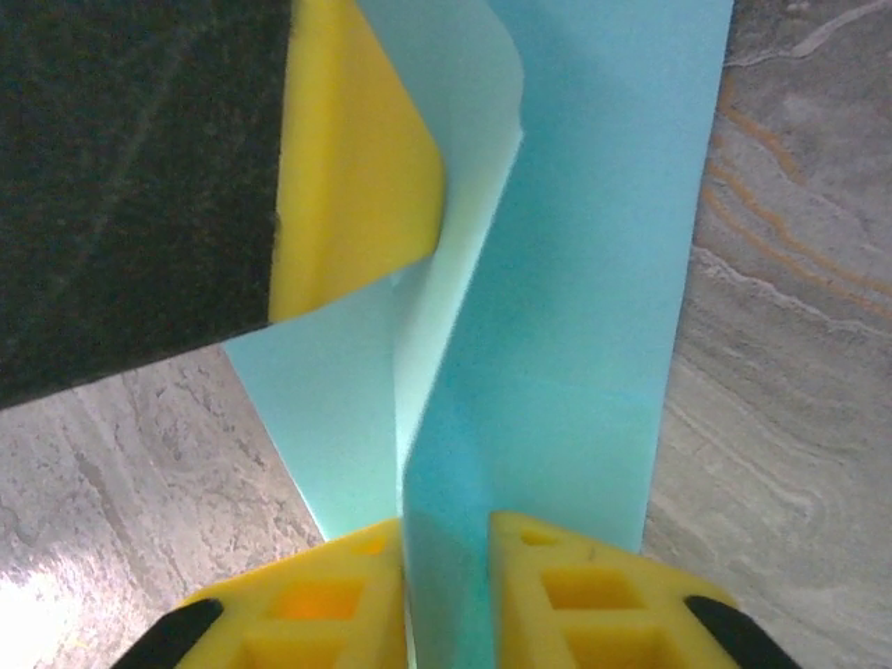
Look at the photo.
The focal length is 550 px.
Find the left/right offset of the paper at (586, 279) relative to the tips of the gripper. Measure in centimetres. Round it. Spell it out. Right: two centimetres
In the camera on the hand, the paper at (586, 279) is how much up or down from the gripper center line, in centimetres? Round it. Spell it out. Up: four centimetres
Give me the range from the camera to the paper at (586, 279). Measure in centimetres. Round it. Spell it out. Nine centimetres
